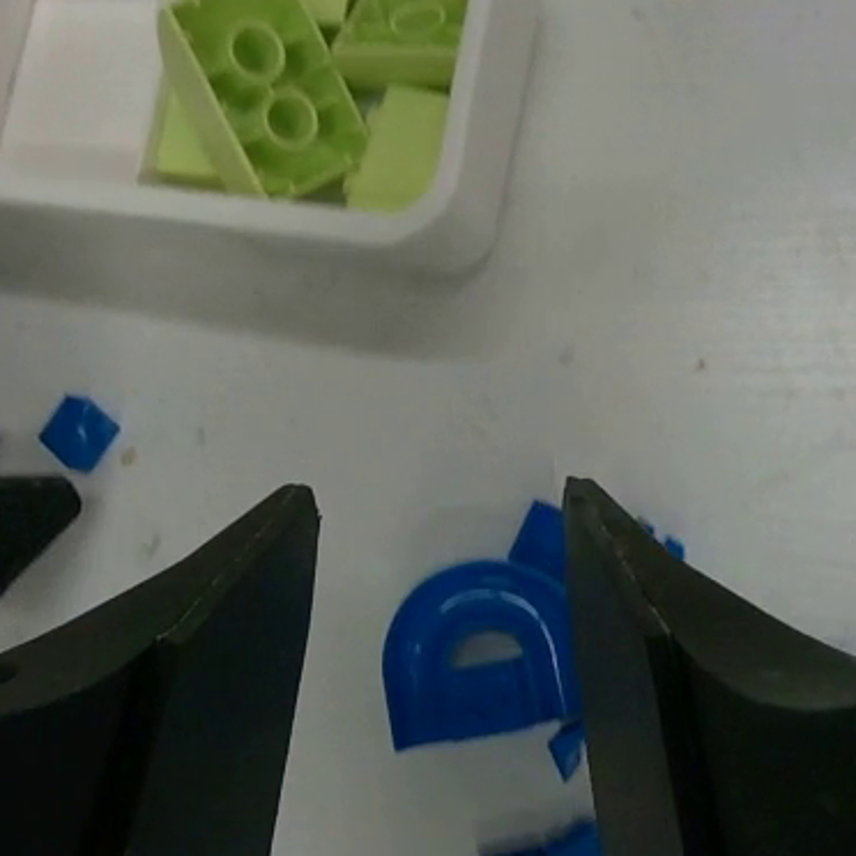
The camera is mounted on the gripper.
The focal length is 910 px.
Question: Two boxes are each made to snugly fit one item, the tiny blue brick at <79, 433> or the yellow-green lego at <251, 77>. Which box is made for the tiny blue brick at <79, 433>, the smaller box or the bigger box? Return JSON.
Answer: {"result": "the smaller box"}

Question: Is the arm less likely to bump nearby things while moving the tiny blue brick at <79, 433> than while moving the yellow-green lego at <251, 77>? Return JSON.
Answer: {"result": "yes"}

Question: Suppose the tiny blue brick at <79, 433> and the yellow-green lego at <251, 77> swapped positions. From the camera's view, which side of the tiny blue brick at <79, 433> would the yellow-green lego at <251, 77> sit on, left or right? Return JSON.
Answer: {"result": "left"}

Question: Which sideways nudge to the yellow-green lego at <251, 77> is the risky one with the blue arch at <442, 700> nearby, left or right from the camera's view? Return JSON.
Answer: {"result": "right"}

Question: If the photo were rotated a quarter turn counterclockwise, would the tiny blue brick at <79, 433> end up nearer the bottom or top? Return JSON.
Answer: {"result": "bottom"}

